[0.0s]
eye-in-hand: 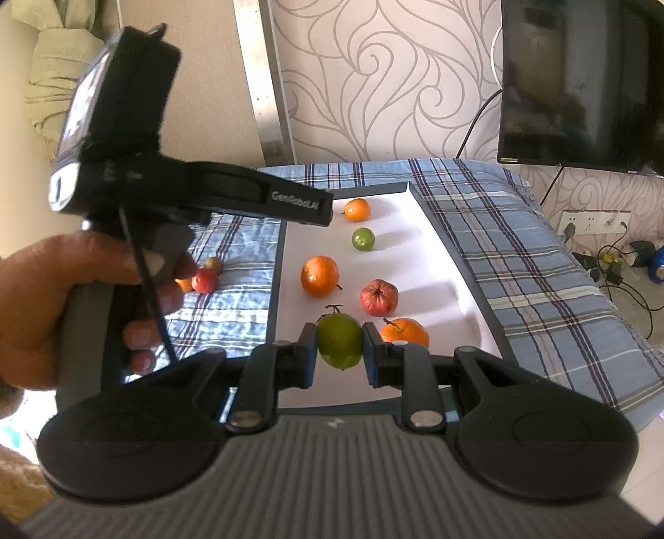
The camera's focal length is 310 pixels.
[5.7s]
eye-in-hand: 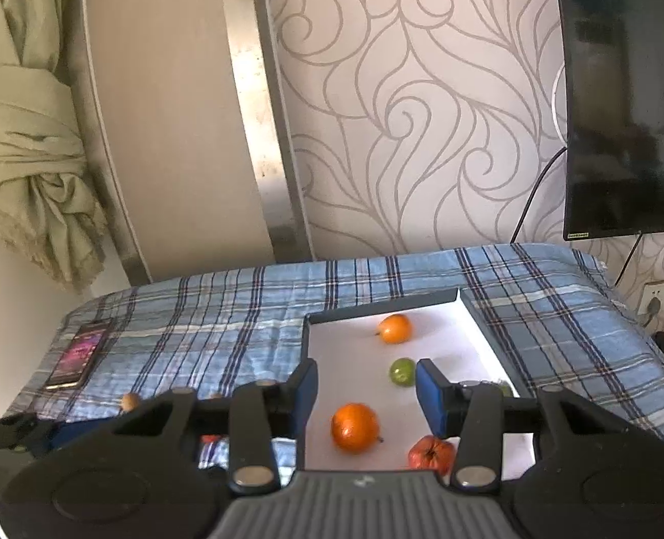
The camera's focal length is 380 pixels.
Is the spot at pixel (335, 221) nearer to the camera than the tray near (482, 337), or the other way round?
It's the tray near (482, 337).

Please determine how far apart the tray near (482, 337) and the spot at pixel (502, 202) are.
That's roughly 38.2 centimetres.

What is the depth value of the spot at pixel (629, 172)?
48.2 centimetres from the camera.

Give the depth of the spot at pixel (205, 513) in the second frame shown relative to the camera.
Estimated at 4.5 centimetres.

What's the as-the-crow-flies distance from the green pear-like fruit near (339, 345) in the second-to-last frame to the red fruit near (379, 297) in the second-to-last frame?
My estimate is 13.2 centimetres.

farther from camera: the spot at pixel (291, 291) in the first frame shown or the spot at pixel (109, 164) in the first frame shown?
The more distant is the spot at pixel (291, 291) in the first frame shown.

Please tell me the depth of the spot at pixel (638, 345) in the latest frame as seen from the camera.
Close to 29.8 centimetres.

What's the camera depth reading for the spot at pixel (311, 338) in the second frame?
Looks like 39.8 centimetres.

